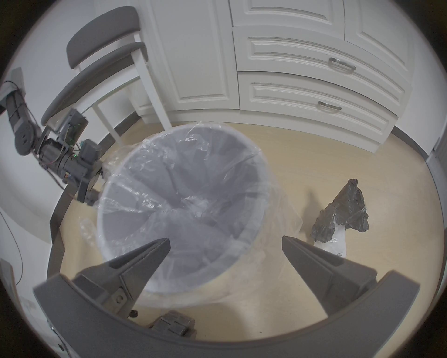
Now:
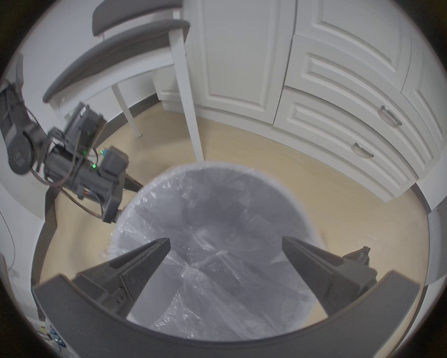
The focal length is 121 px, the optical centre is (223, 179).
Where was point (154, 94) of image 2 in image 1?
[134, 112]
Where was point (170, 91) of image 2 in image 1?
[146, 105]
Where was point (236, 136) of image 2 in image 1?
hidden
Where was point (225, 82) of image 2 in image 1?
[190, 83]
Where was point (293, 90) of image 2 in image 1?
[246, 72]
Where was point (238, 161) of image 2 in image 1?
hidden
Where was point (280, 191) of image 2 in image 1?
[223, 129]
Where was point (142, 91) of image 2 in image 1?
[123, 111]
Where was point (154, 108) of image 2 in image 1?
[136, 124]
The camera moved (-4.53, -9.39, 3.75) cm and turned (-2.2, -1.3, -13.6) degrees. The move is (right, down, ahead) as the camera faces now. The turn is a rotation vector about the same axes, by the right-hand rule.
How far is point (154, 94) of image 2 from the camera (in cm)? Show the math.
In image 1: (134, 112)
Lens distortion: too large to triangulate
Estimated depth ≈ 82.3 cm
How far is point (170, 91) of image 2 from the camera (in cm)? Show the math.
In image 1: (146, 105)
Lens distortion: too large to triangulate
Estimated depth ≈ 61.5 cm
